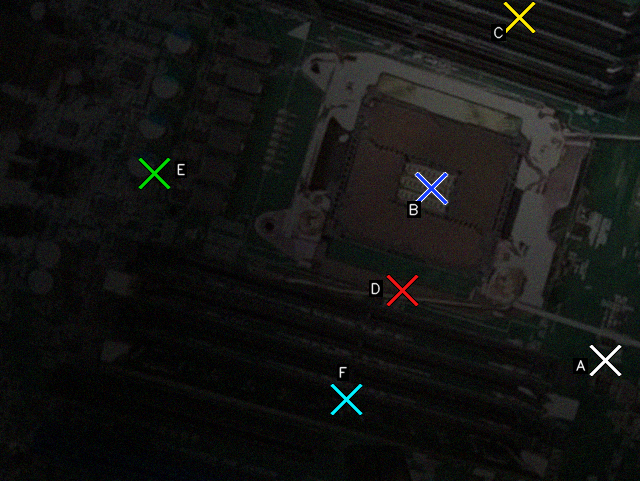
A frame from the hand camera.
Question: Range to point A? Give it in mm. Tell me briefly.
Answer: Estimated at 217 millimeters.

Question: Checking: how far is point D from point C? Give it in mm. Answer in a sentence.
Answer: They're about 103 millimeters apart.

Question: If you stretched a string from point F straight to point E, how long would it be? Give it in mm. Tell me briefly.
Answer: Somewhere around 99 millimeters.

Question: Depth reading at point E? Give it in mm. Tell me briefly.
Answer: Roughly 200 millimeters from the viewpoint.

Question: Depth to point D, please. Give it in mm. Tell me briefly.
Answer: Looks like 211 millimeters.

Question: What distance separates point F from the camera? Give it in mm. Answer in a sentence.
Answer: Point F sits about 207 millimeters away.

